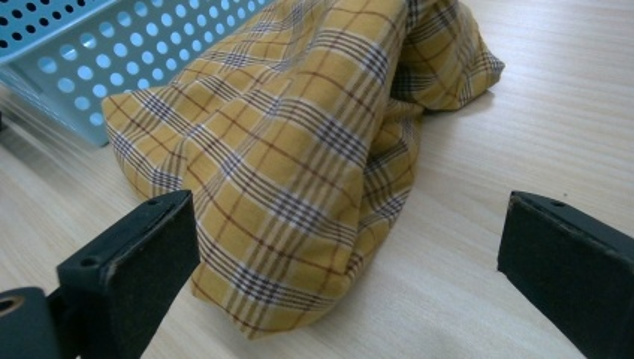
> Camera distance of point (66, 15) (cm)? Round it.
36 cm
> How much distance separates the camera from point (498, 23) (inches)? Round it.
11 in
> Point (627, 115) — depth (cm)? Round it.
19 cm
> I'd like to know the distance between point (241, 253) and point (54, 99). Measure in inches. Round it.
8 in
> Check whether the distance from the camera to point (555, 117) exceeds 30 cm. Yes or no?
No
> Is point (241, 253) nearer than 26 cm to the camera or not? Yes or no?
Yes
